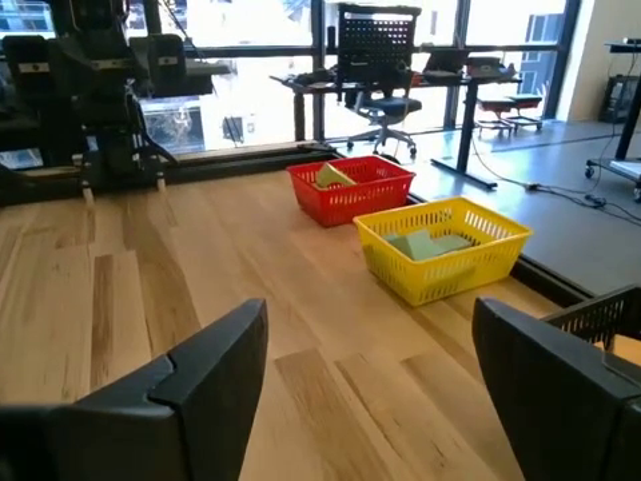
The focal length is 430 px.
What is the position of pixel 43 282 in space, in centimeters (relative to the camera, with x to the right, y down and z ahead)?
(-28.5, 4.3, 45.1)

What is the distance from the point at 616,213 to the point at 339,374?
3241 mm

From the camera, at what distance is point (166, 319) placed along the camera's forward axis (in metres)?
0.395

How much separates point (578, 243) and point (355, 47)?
5.583 ft

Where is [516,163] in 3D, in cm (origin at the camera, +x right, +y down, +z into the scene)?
(176.9, -69.3, 383.8)

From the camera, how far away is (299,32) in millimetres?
3514

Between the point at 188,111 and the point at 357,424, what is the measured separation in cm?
352.6

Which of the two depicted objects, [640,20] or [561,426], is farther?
[640,20]

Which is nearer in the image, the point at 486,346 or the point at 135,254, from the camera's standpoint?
the point at 486,346

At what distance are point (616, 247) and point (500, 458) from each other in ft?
8.799

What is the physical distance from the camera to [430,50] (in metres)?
2.947

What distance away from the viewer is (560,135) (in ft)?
15.753

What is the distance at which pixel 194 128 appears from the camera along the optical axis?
351.0cm

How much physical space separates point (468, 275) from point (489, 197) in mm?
2934

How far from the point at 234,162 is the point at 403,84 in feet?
6.506

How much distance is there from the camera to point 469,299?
42.3cm

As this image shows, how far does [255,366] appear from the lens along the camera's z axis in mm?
93

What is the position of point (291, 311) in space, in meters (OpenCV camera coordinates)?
(-0.026, 0.067, 0.406)

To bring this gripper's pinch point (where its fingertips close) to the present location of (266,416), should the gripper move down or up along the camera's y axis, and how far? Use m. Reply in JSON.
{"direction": "down", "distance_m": 0.102}

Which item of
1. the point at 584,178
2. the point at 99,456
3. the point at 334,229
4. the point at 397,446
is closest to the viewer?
the point at 99,456

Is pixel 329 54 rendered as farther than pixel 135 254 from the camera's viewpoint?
Yes

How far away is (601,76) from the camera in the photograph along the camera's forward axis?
16.664ft

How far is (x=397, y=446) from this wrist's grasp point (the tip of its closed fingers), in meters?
0.205

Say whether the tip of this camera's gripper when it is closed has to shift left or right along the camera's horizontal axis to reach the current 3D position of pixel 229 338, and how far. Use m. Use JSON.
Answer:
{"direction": "left", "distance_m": 0.031}

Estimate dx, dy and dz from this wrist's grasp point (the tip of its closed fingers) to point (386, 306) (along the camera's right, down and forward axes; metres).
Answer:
(0.050, 0.045, 0.306)

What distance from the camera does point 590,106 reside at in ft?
17.041

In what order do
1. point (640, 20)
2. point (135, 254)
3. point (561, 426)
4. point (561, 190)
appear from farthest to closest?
point (640, 20) → point (561, 190) → point (135, 254) → point (561, 426)
